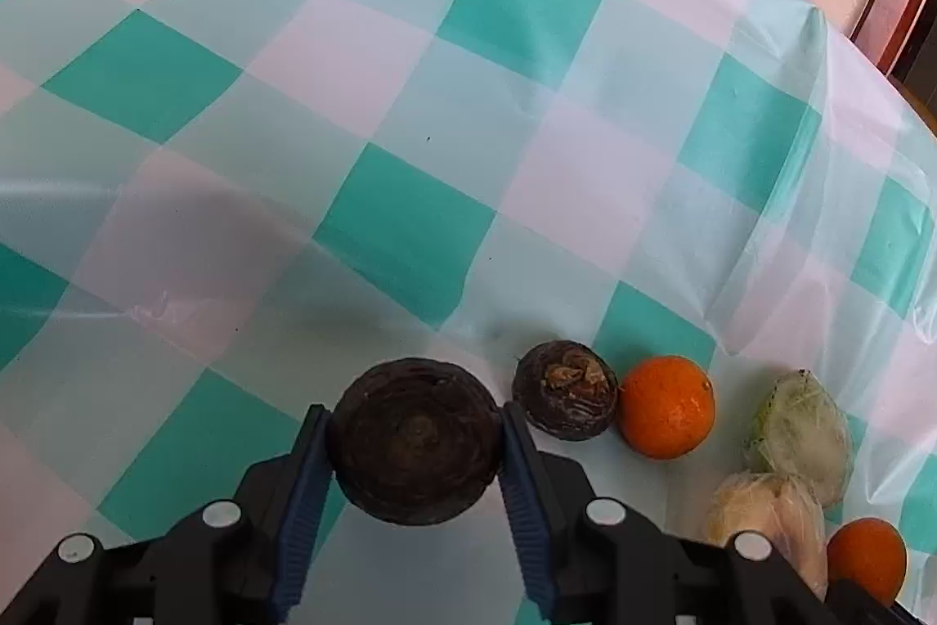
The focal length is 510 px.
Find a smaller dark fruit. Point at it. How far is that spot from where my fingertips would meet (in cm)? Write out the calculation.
Where the fingertips would meet: pixel (415, 426), depth: about 13.1 cm
Smaller dark fruit: pixel (567, 392), depth: about 15.4 cm
Forward = object depth - fingertip depth = 15.4 - 13.1 = 2.3 cm
Right of the fingertips: about 4.8 cm
Down from the fingertips: about -0.4 cm
Straight-line distance = sqrt(forward^2 + right^2 + down^2) = sqrt(2.3^2 + 4.8^2 + (-0.4)^2) = 5.3 cm
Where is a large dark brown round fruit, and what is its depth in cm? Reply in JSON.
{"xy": [415, 461], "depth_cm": 10.6}
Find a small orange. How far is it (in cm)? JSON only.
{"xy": [666, 408], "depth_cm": 15.1}
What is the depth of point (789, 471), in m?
0.14
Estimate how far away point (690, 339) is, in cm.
19.1
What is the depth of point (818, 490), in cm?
13.8
